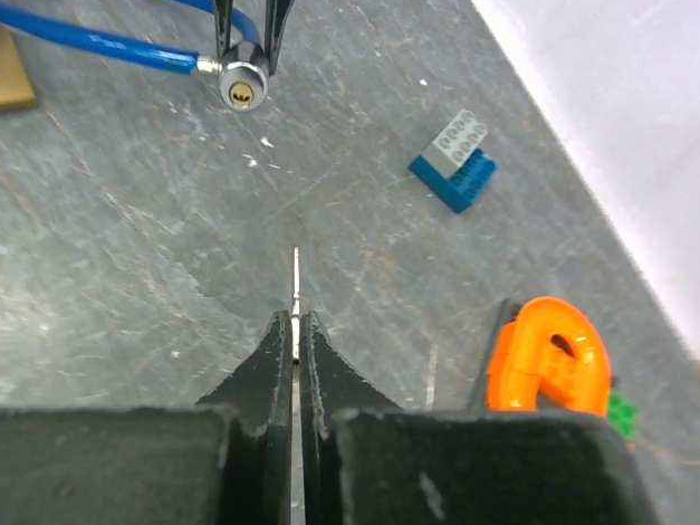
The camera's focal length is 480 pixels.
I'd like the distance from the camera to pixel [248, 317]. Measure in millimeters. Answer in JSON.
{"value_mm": 324}
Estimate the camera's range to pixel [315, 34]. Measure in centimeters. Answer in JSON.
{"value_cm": 46.0}
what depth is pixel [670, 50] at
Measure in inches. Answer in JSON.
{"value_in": 19.6}
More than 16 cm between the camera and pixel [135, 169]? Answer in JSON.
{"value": true}
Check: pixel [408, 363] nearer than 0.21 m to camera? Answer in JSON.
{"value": false}
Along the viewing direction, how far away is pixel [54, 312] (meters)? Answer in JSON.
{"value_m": 0.270}
